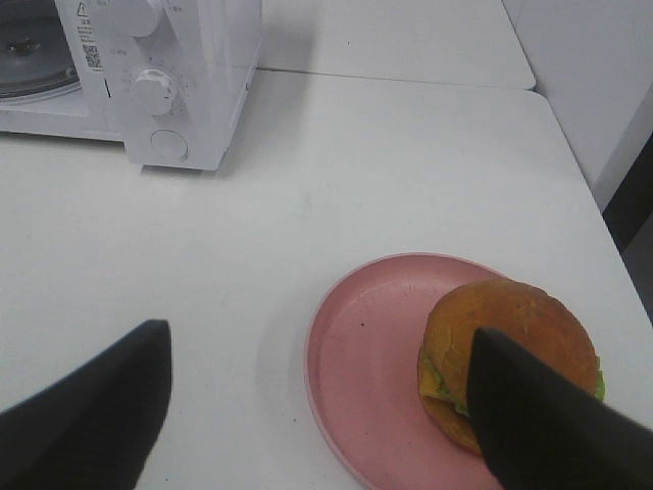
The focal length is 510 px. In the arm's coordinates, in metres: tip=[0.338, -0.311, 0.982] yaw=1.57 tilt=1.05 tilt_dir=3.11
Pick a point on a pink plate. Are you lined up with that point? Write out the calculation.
Pink plate: pixel (368, 366)
Where the gripper would land if lowered straight down: below the image
Offset right in the image ~ 0.050 m
Offset up in the image ~ 0.108 m
Image right, in the arm's axes = (cos(yaw), sin(yaw)) = (cos(1.57), sin(1.57)) = (0.001, 1.000)
Image up, in the arm's axes = (-sin(yaw), cos(yaw)) = (-1.000, 0.001)
Move = offset right * image right + offset up * image up = 0.050 * (0.001, 1.000) + 0.108 * (-1.000, 0.001) = (-0.108, 0.050) m
Target = tip + move = (0.338, -0.311) + (-0.108, 0.050) = (0.230, -0.261) m
Length of the move = sqrt((-0.108)**2 + 0.050**2) = 0.119 m
Lined up (within 0.02 m)? 0.119 >= 0.02, so no
